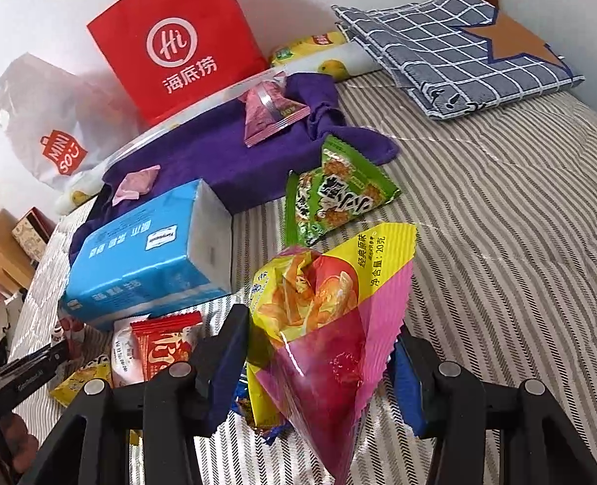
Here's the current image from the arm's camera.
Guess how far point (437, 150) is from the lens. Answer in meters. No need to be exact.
Roughly 0.24 meters from the viewpoint.
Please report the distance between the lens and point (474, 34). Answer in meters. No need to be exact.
Looks like 0.30 meters.
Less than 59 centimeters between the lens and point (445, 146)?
yep
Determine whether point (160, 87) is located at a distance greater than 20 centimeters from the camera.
yep
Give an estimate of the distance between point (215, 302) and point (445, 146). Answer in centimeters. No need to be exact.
The distance is about 24 centimeters.
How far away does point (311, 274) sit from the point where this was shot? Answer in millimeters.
Estimated at 118 millimeters.
